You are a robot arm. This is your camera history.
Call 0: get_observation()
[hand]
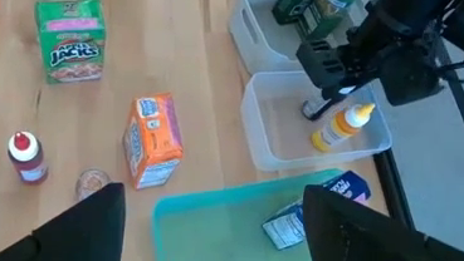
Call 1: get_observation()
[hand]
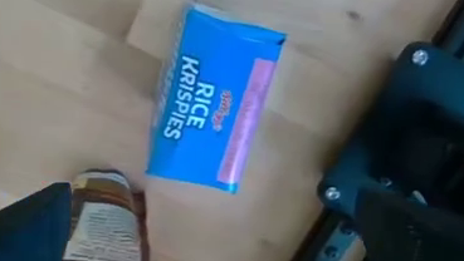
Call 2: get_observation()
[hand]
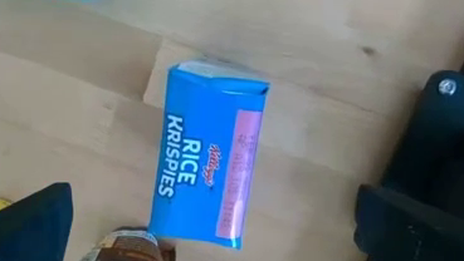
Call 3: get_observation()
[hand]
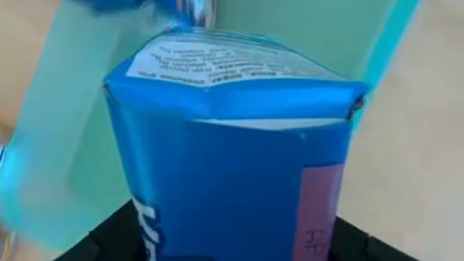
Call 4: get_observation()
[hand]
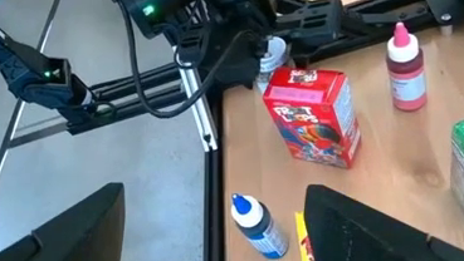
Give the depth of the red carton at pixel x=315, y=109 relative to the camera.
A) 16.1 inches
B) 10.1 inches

A) 16.1 inches

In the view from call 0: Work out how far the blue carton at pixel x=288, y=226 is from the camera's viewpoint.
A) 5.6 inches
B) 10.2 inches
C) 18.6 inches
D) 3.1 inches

C) 18.6 inches

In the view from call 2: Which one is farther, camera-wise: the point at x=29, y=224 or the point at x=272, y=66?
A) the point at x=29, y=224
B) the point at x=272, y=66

B) the point at x=272, y=66

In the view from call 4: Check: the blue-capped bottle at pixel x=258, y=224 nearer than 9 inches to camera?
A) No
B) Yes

A) No

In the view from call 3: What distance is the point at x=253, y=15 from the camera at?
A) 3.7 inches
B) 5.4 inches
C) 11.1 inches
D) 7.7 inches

C) 11.1 inches

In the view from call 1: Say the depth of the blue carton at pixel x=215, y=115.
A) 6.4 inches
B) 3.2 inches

A) 6.4 inches

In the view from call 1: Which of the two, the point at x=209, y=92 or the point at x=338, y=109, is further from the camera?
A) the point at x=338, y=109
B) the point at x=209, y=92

A) the point at x=338, y=109

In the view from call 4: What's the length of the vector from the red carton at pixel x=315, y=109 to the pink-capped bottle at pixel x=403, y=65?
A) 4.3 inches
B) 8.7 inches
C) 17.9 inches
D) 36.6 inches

A) 4.3 inches

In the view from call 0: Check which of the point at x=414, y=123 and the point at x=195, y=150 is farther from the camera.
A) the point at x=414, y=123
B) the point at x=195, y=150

A) the point at x=414, y=123

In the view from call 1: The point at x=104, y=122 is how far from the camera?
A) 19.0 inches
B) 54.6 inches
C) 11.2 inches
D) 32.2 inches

C) 11.2 inches

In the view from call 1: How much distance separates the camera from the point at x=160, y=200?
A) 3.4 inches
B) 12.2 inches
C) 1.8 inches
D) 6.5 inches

B) 12.2 inches

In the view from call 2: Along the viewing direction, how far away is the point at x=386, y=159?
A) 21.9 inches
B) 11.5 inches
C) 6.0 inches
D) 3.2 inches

B) 11.5 inches

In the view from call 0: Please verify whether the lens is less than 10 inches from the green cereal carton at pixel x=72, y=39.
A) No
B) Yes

A) No

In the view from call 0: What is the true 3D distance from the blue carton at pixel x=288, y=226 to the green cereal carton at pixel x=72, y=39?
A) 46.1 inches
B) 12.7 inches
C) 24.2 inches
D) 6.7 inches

B) 12.7 inches

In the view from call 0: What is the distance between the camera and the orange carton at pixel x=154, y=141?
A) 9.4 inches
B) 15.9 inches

B) 15.9 inches

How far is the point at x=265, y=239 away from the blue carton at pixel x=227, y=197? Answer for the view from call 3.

0.4 inches

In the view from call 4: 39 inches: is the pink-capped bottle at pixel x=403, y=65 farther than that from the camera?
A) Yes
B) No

B) No

